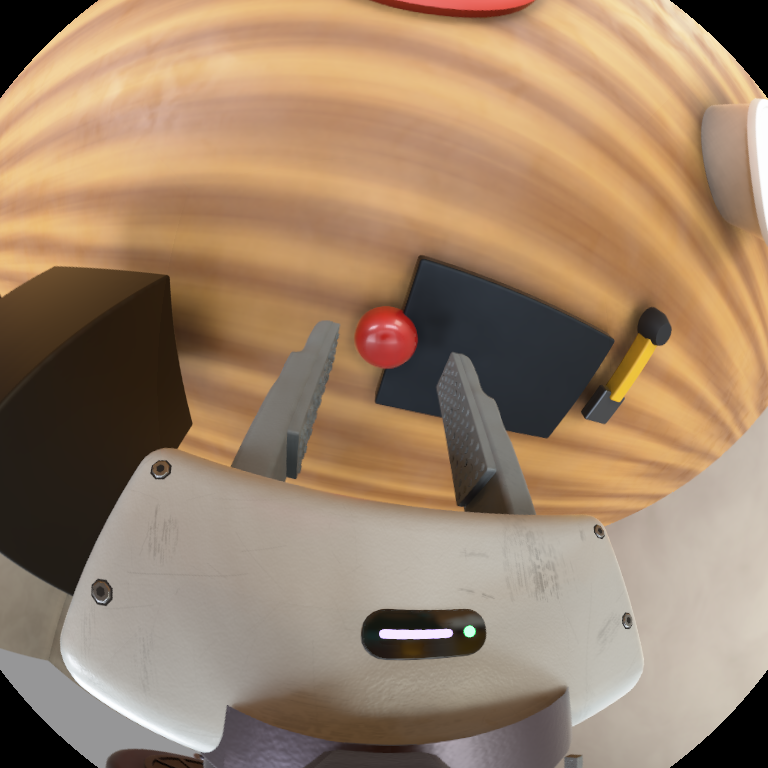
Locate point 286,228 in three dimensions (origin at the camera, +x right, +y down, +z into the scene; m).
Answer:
(-0.054, -0.086, 0.137)

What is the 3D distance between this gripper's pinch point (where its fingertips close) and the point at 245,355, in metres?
0.109

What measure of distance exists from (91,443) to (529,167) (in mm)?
238

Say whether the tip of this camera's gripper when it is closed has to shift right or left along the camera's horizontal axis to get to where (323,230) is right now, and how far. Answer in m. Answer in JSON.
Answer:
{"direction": "left", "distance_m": 0.036}

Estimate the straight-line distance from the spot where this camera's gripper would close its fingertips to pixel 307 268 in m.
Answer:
0.067

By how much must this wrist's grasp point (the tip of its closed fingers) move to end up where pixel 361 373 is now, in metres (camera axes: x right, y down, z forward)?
(-0.019, 0.011, 0.048)

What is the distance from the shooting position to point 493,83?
0.082m

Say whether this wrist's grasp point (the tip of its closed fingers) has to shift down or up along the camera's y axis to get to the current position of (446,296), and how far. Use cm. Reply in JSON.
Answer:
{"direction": "up", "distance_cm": 2.9}

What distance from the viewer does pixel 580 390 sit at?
0.597ft

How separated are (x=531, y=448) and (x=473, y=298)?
16.4 centimetres

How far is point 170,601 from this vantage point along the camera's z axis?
2.3 cm

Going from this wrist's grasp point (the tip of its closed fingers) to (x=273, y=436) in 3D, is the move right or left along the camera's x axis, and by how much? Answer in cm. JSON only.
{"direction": "left", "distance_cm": 3.1}

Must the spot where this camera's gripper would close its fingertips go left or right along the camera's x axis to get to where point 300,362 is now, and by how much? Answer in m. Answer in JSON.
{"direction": "left", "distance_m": 0.032}

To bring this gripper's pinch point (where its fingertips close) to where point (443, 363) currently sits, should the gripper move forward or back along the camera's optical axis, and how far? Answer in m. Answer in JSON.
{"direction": "forward", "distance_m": 0.028}

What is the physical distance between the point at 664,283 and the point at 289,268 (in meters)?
0.268

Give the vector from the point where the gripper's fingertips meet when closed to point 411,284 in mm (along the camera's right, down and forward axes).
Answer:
(11, -35, 3)

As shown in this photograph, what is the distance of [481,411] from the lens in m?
0.100

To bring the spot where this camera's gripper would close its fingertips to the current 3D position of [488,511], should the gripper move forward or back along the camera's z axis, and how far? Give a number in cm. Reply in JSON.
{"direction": "back", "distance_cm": 6.9}

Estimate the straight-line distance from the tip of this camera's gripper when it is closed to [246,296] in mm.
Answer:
98

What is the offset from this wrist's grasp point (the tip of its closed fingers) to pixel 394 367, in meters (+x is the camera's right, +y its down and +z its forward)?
(0.003, 0.008, 0.030)
